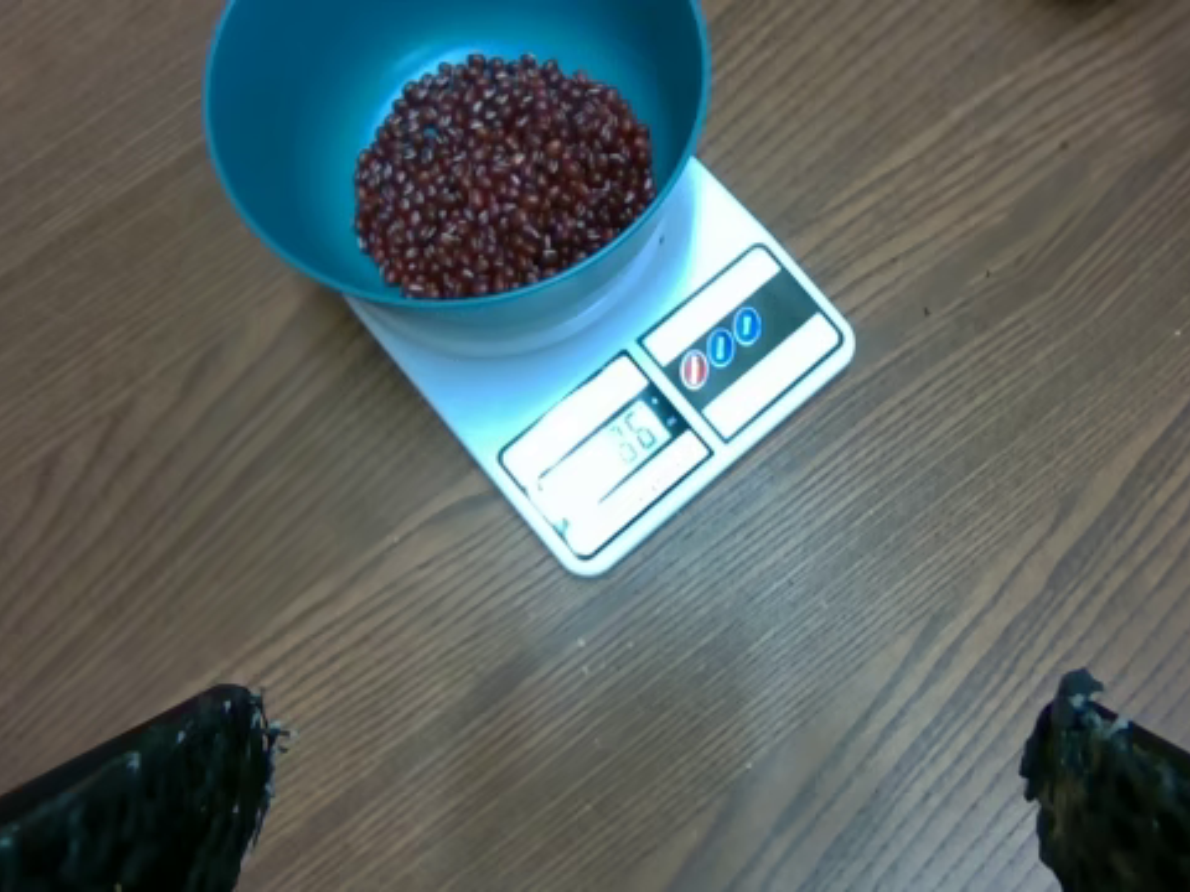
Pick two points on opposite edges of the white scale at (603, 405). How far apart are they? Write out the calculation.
True size ~ 15.2 cm
Edges: (467, 445), (748, 214)
Apparent size = sqrt((748 - 467)**2 + (445 - 214)**2) = 364 px
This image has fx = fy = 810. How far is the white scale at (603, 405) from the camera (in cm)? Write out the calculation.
Distance from the camera = focal length * true size / apparent size = 810 * 15.2 / 364 = 33.8 cm
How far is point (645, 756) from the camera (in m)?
0.315
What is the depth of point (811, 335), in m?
0.334
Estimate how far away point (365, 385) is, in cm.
35.1
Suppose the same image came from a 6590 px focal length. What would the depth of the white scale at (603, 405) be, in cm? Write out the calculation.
Distance from the camera = focal length * true size / apparent size = 6590 * 15.2 / 364 = 275.2 cm
